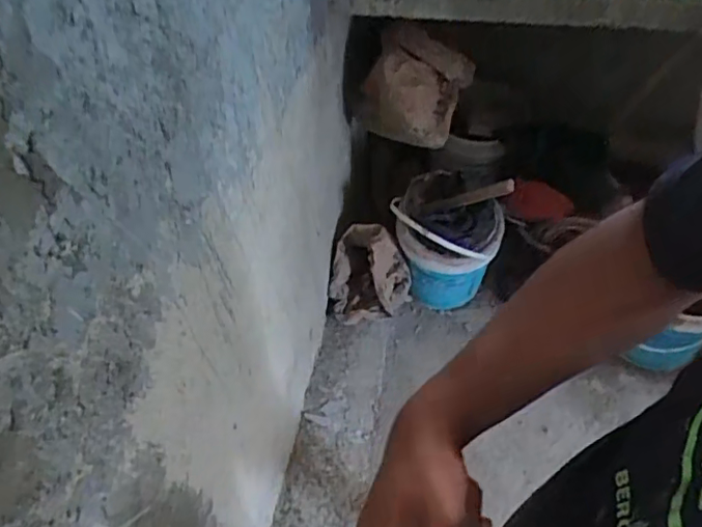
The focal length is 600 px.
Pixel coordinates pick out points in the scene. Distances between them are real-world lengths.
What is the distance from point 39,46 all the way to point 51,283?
0.21 metres

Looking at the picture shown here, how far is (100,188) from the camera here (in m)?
0.60

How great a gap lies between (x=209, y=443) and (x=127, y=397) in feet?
0.95

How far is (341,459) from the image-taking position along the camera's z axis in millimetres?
1550

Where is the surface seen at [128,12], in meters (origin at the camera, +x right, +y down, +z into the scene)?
(-0.236, -0.265, 0.637)

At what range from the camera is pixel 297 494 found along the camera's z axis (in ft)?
4.84

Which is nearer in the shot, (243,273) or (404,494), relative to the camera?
(404,494)

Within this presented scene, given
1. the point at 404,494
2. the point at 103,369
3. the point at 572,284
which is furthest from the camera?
the point at 103,369

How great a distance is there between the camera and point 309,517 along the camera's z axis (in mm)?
1439

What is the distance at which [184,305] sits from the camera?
82.1cm

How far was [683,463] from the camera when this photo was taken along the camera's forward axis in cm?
32.0

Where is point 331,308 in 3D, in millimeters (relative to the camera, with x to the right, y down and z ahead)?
(-57, 130, 1740)

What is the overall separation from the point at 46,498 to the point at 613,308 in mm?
537

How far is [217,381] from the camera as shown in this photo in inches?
38.59

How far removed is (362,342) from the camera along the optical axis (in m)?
1.71

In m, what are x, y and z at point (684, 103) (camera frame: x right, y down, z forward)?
(0.755, -0.362, 1.363)

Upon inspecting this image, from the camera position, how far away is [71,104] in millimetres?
547

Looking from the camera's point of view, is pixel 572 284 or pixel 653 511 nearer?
pixel 653 511

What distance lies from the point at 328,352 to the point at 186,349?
87.2cm

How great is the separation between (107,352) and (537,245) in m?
1.39

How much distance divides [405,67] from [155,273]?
32.76 inches

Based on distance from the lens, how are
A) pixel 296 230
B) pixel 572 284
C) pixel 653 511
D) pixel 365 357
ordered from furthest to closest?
pixel 365 357, pixel 296 230, pixel 572 284, pixel 653 511

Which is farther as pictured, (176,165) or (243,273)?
(243,273)
